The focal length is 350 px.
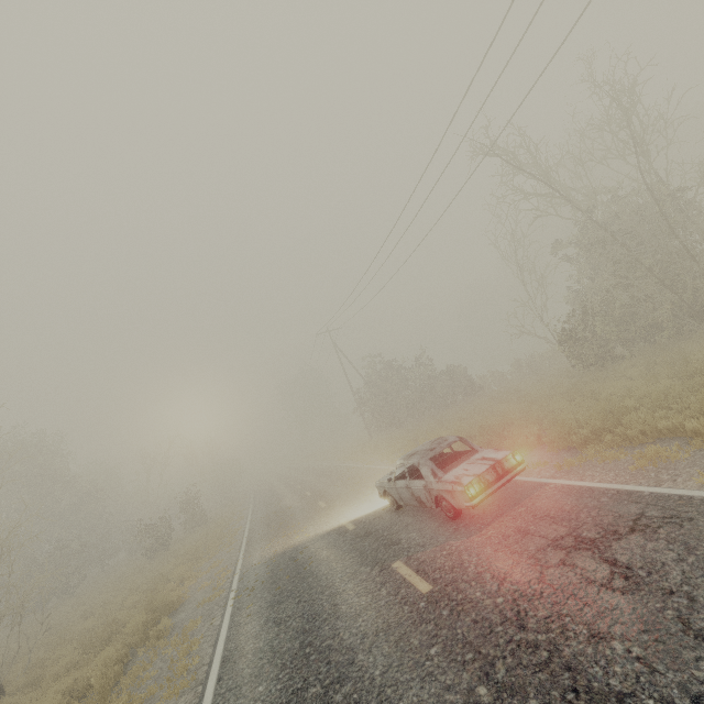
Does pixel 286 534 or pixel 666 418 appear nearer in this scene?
pixel 666 418

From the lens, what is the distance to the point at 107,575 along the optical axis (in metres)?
26.3

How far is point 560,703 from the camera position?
116 inches

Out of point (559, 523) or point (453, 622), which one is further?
point (559, 523)

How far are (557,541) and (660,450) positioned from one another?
131 inches

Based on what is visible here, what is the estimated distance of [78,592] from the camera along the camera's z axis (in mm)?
25500

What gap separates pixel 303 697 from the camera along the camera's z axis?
4480 mm

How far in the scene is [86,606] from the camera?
58.8 feet

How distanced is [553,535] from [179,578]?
15.3 m

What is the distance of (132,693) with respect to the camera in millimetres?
7285

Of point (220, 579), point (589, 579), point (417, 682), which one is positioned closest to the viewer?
point (417, 682)

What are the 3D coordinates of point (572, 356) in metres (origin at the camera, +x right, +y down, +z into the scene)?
(9.72, 0.22, 15.52)

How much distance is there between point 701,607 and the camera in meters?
3.19

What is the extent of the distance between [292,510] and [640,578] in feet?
51.2

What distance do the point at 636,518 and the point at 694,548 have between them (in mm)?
986

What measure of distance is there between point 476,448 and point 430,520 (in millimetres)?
1959

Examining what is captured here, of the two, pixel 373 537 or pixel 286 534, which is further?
pixel 286 534

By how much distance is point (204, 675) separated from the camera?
21.5 feet

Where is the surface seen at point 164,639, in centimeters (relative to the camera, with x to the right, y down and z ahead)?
(-474, 727, 890)

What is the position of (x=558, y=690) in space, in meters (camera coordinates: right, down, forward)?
(1.79, 2.93, 3.05)

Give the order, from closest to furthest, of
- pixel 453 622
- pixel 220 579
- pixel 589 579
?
pixel 589 579 < pixel 453 622 < pixel 220 579

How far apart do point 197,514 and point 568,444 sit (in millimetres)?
28727
